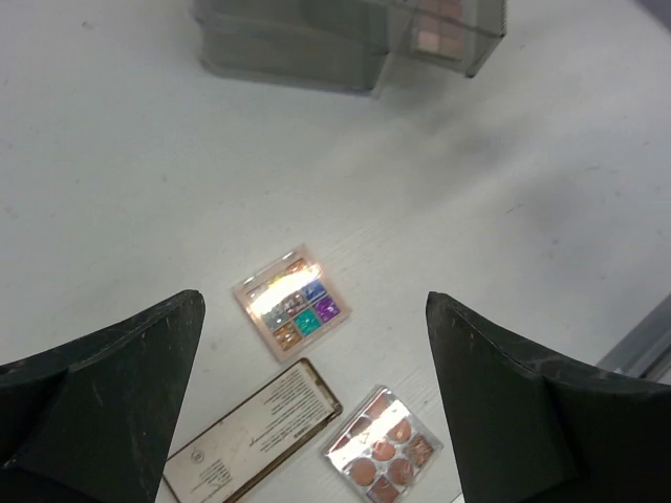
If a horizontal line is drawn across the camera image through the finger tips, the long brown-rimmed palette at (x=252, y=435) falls below it.
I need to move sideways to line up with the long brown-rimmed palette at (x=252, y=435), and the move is 4.9cm to the left.
